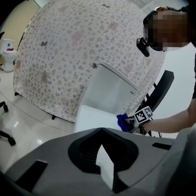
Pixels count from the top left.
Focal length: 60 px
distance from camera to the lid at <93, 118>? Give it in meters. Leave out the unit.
0.30
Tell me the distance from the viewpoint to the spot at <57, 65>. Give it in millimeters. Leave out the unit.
431
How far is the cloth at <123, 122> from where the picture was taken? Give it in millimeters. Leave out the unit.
366
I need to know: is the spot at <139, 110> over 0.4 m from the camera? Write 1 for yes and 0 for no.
0
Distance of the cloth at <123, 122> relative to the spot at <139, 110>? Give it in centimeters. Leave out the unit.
16
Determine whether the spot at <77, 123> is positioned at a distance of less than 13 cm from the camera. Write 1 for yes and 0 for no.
0
